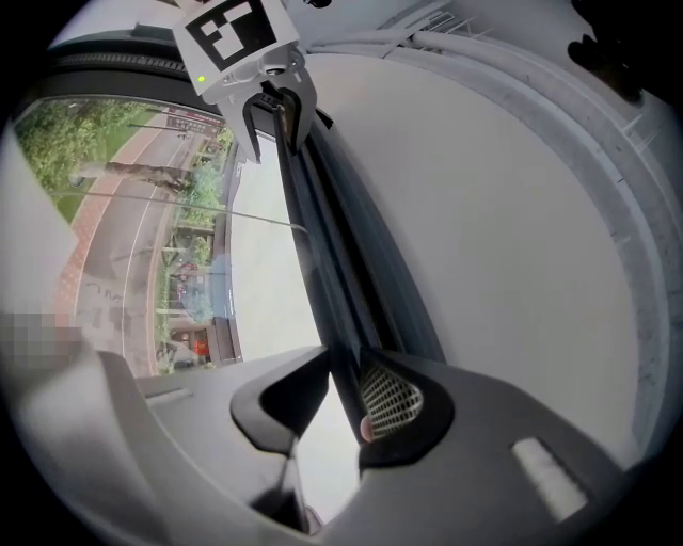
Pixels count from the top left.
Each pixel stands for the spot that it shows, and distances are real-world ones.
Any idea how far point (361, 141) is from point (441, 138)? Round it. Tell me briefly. approx 0.19 meters
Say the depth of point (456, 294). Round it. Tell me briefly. Around 0.19 meters.
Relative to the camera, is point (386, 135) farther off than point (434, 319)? yes
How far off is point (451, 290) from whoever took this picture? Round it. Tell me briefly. Estimated at 0.20 meters.
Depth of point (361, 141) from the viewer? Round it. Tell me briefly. Looks like 0.32 meters.
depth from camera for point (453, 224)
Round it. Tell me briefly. Estimated at 0.20 meters.
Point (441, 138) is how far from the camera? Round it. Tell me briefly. The depth is 0.20 meters.
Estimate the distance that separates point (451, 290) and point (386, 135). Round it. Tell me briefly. Somewhere around 0.32 meters.
